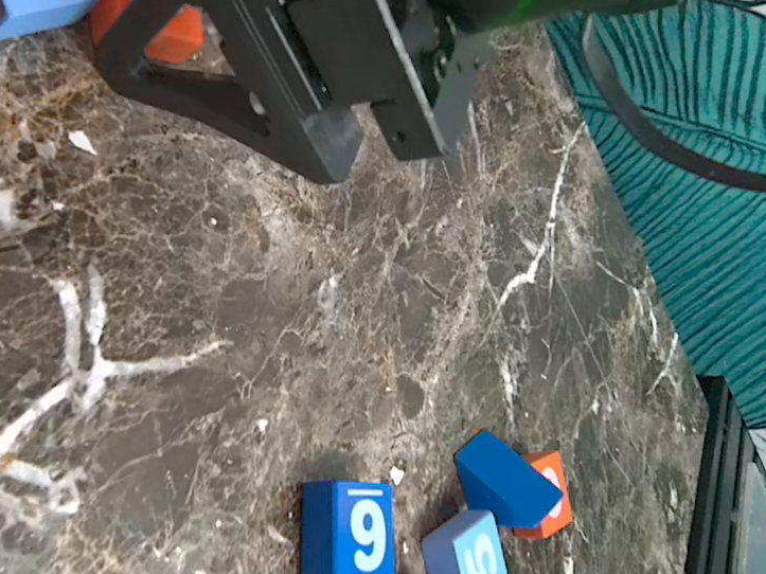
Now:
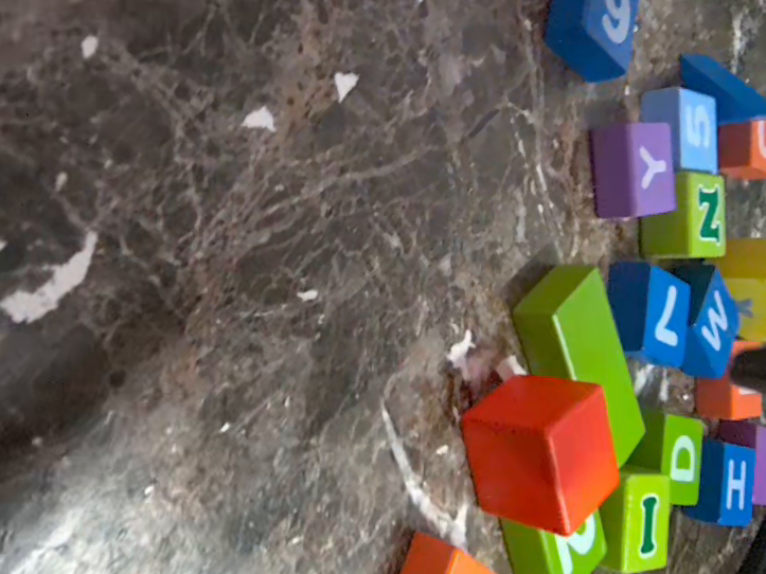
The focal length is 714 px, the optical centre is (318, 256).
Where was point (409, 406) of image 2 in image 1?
out of view
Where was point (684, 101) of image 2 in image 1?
[461, 546]
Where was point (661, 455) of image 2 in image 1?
out of view
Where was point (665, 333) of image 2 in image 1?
out of view
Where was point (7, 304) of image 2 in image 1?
out of view
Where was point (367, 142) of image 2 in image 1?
out of view
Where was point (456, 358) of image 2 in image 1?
out of view
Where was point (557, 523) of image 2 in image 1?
out of view
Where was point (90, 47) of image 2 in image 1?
out of view
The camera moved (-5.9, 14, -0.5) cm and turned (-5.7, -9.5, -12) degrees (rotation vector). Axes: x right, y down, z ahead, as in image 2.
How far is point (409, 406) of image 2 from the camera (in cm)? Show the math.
Match in image 1: out of view, so can't triangulate
Depth ~ 19.0 cm
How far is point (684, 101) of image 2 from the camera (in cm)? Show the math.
Match in image 1: (461, 546)
Lens distortion: small, but non-square pixels can throw off triangulation
Depth ~ 26.1 cm
